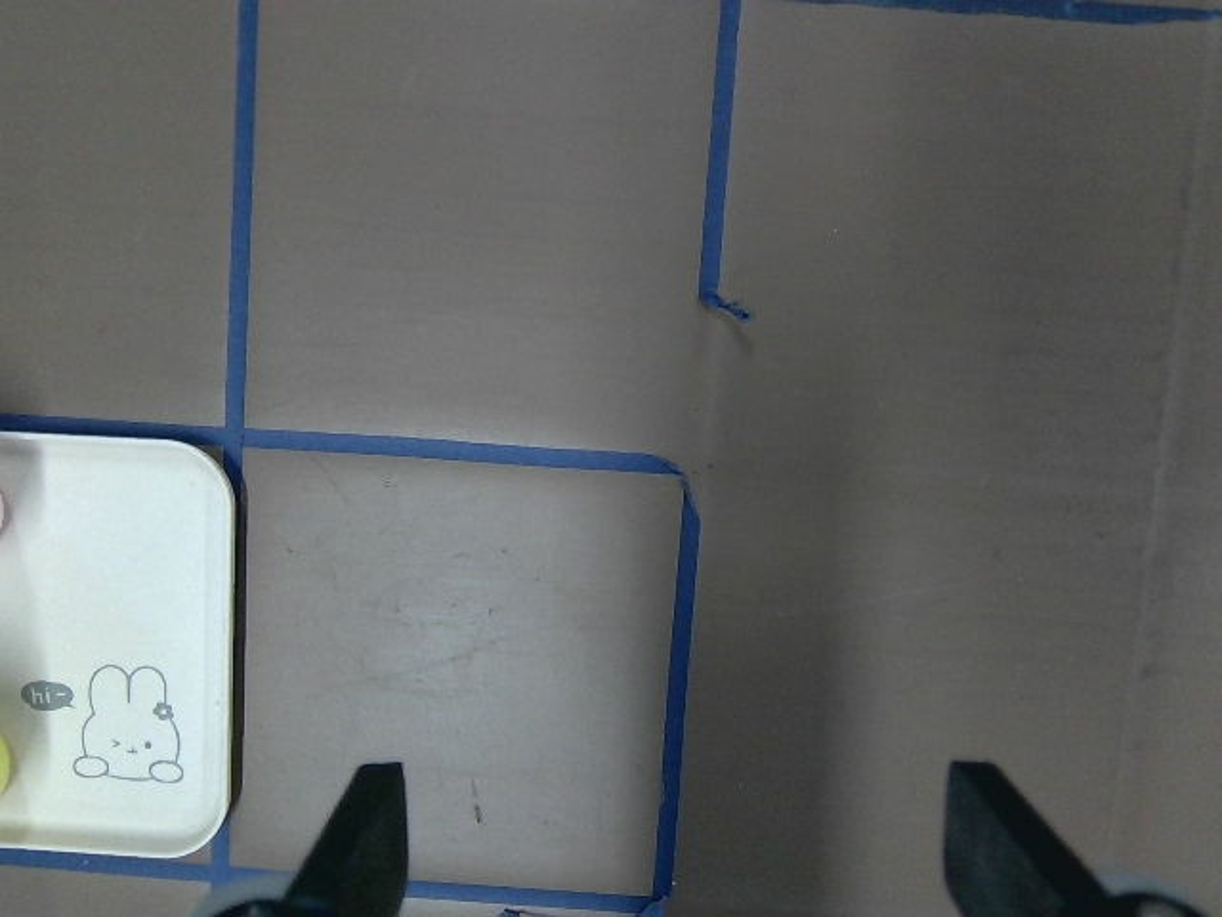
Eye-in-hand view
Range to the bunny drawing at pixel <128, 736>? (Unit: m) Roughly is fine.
That's 0.48 m.
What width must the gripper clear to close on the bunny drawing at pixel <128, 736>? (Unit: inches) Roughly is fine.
About 2 in, judging by the image.
